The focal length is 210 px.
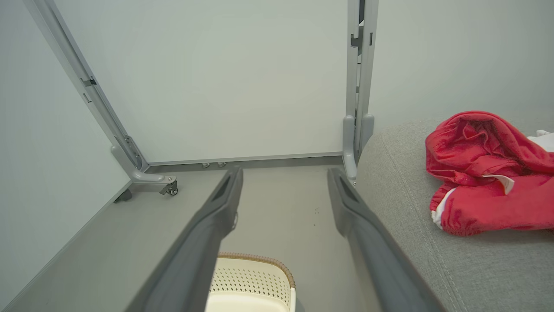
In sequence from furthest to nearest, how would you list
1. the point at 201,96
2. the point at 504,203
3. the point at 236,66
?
1. the point at 201,96
2. the point at 236,66
3. the point at 504,203

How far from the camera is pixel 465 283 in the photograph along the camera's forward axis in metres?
0.21

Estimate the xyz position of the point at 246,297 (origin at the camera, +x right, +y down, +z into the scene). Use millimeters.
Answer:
(-76, 356, 528)

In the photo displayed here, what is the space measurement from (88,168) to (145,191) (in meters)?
0.27

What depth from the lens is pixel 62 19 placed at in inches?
27.15

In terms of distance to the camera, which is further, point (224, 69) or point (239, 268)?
point (224, 69)

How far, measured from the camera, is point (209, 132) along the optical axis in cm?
89.1

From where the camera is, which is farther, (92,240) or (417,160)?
(92,240)

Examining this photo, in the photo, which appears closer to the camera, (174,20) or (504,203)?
(504,203)

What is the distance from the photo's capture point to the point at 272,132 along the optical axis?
853mm

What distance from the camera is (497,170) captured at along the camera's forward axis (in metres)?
0.24

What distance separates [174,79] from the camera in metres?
0.78

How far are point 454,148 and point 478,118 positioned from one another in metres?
0.05

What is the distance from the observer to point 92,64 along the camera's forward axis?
0.78 metres

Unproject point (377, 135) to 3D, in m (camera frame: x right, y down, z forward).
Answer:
(0.235, -0.047, 0.491)

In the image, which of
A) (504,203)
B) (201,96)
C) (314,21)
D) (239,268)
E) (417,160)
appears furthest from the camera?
(201,96)

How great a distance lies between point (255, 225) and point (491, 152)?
63.0 cm

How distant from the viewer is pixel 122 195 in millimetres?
940

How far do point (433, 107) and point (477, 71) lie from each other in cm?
15.1

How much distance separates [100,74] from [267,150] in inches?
28.32

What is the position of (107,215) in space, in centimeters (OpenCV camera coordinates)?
(-72.5, 25.6, 89.4)

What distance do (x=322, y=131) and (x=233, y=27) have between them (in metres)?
0.47

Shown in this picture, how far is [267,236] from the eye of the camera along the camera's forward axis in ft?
2.24
